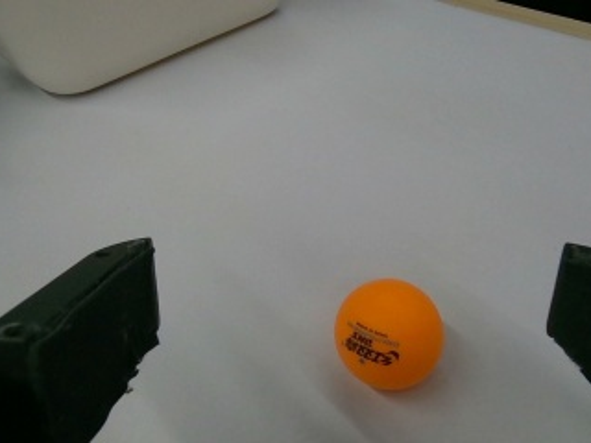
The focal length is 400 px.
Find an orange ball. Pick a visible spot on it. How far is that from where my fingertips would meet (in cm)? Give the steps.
Where the fingertips would meet: pixel (343, 244), depth ≈ 11.2 cm
Orange ball: pixel (388, 329), depth ≈ 13.2 cm
Ahead = object depth - fingertip depth = 13.2 - 11.2 = 2.0 cm
Right of the fingertips ≈ 1.7 cm
Down from the fingertips ≈ 2.9 cm
Straight-line distance = √(ahead² + right² + down²) = √(2.0² + 1.7² + 2.9²) = 3.9 cm
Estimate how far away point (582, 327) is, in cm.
8.0
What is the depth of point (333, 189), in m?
0.23
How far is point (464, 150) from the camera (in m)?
0.24
